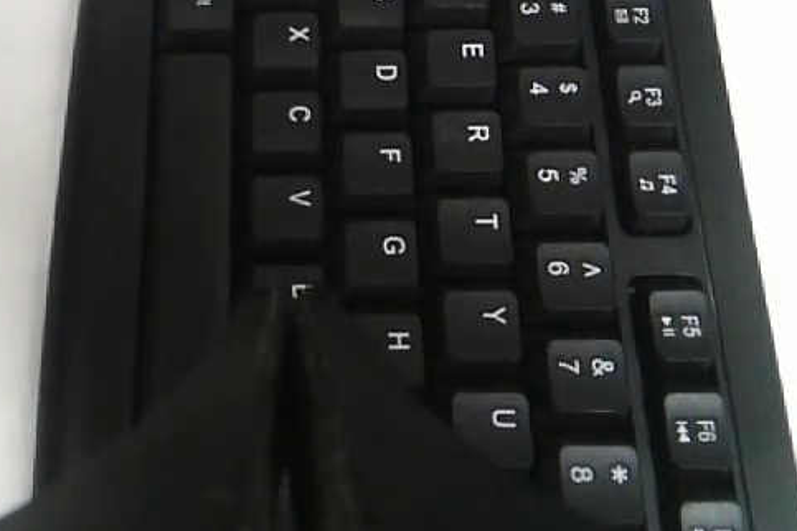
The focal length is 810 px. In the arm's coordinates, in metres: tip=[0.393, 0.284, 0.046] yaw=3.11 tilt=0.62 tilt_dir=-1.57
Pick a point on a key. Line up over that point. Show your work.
Key: pixel (599, 474)
Spot straight below the gripper: (286, 386)
Offset right in the picture ≈ 0.057 m
Offset up in the picture ≈ -0.014 m
Picture right, in the arm's axes = (cos(yaw), sin(yaw)) = (cos(3.11), sin(3.11)) = (-1.000, 0.032)
Picture up, in the arm's axes = (-sin(yaw), cos(yaw)) = (-0.032, -1.000)
Move = offset right * picture right + offset up * picture up = 0.057 * (-1.000, 0.032) + (-0.014) * (-0.032, -1.000) = (-0.057, 0.016) m
Target = tip + move = (0.393, 0.284) + (-0.057, 0.016) = (0.336, 0.300) m
Distance to move = sqrt((-0.057)^2 + 0.016^2) = 0.059 m
Lined up to begin with (within 0.02 m)? 0.059 >= 0.02, so no
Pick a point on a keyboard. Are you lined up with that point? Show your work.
Keyboard: pixel (398, 66)
Spot straight below the gripper: (286, 386)
Offset right in the picture ≈ 0.024 m
Offset up in the picture ≈ 0.067 m
Picture right, in the arm's axes = (cos(yaw), sin(yaw)) = (cos(3.11), sin(3.11)) = (-1.000, 0.032)
Picture up, in the arm's axes = (-sin(yaw), cos(yaw)) = (-0.032, -1.000)
Move = offset right * picture right + offset up * picture up = 0.024 * (-1.000, 0.032) + 0.067 * (-0.032, -1.000) = (-0.026, -0.066) m
Target = tip + move = (0.393, 0.284) + (-0.026, -0.066) = (0.367, 0.218) m
Distance to move = sqrt((-0.026)^2 + (-0.066)^2) = 0.071 m
Lined up (within 0.02 m)? 0.071 >= 0.02, so no
